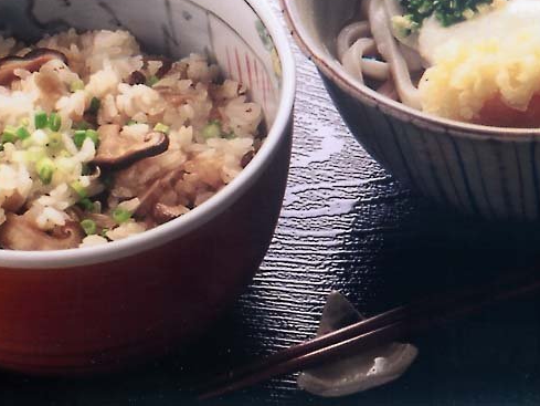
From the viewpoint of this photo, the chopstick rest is 46.2 cm away.
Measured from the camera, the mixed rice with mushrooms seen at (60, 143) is 47.2 cm away.
